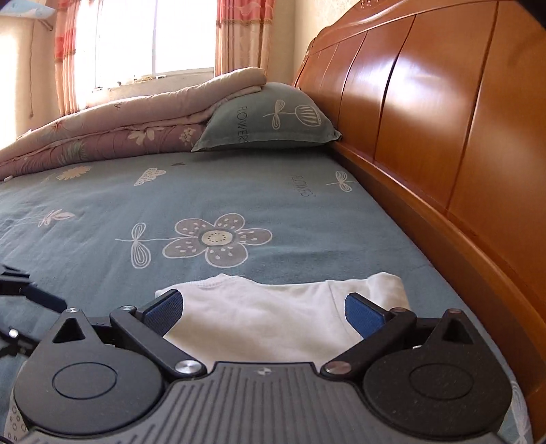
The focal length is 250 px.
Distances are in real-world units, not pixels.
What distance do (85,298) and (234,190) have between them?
0.358 m

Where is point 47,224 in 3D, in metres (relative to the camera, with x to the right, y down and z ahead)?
(-0.472, -0.021, 0.403)

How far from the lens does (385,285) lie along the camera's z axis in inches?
7.63

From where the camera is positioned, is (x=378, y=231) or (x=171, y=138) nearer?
(x=378, y=231)

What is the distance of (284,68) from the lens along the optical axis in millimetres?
2067

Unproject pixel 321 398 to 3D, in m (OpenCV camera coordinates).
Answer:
(0.012, 0.034, 0.044)

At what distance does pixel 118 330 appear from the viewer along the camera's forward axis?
2.80 inches

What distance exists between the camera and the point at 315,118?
71.7 centimetres

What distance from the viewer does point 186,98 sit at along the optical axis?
31.00 inches

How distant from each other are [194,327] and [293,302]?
0.086 metres

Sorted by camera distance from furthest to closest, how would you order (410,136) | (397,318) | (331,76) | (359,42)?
(331,76), (359,42), (410,136), (397,318)

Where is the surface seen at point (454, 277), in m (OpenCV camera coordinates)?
(0.256, 0.059, 0.269)

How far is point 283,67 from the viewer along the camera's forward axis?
6.765ft

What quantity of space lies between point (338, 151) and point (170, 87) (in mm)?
2144

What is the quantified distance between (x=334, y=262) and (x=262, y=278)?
0.097 m

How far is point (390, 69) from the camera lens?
429 mm

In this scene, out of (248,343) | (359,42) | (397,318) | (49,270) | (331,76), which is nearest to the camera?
(397,318)

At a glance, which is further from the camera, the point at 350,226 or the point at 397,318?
the point at 350,226

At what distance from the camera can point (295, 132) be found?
71.3cm

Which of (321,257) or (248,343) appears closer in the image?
(248,343)

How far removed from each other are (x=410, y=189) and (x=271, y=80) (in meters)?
2.224

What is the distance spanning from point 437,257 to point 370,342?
327 mm

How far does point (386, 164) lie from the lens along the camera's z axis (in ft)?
1.535
